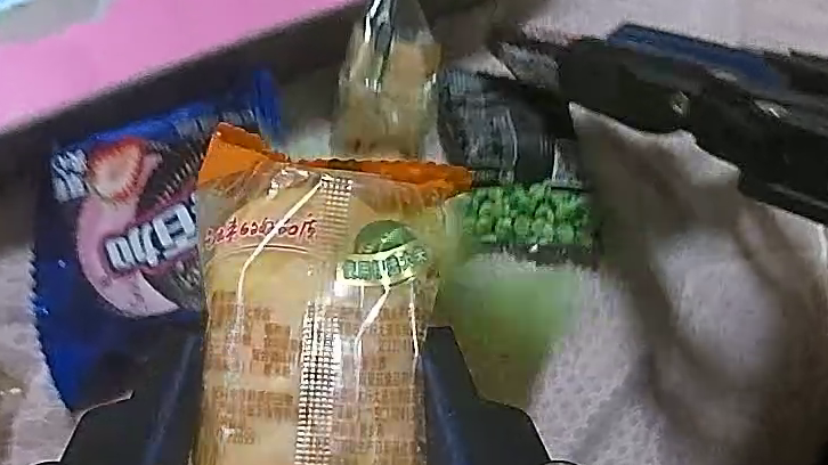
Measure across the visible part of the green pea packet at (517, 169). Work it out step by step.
Real size ≈ 5.9 cm
Endpoints: (492, 76), (542, 262)
Size in pixels = √((542 − 492)² + (262 − 76)²) = 193 px
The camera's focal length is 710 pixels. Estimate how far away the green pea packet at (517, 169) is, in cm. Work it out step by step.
Depth = focal length × real size / size in pixels = 710 × 5.9 / 193 = 21.7 cm
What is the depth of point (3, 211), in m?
0.165
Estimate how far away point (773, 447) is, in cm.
19.2
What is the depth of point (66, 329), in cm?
14.6
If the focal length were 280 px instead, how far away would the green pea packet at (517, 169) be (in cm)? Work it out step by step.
Depth = focal length × real size / size in pixels = 280 × 5.9 / 193 = 8.6 cm
